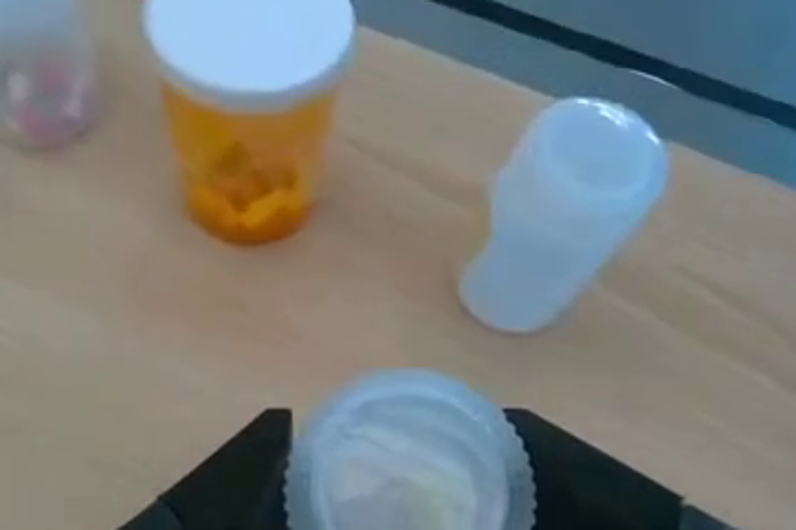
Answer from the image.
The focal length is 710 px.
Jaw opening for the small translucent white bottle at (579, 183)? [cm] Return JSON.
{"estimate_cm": 3.3}
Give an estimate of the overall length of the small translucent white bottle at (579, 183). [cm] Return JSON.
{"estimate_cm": 6.5}
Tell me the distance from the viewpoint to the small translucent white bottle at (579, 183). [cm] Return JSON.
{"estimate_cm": 15.4}
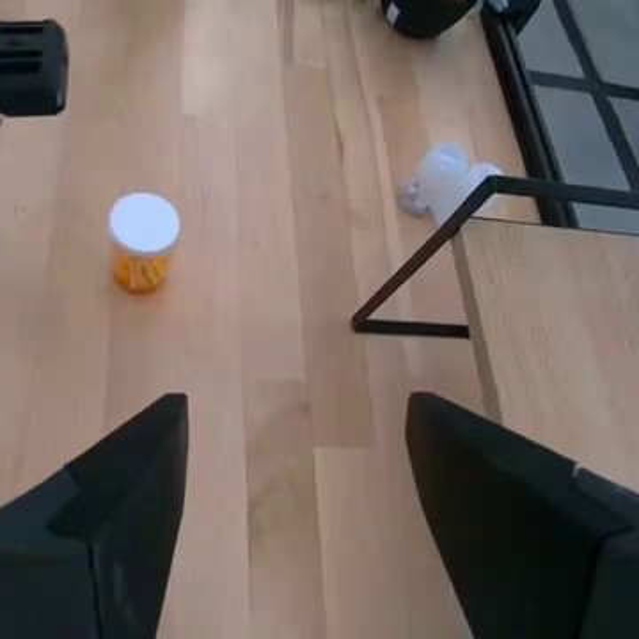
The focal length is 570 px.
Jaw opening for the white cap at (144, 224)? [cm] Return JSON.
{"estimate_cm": 4.5}
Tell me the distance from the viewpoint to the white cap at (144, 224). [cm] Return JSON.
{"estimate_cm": 36.7}
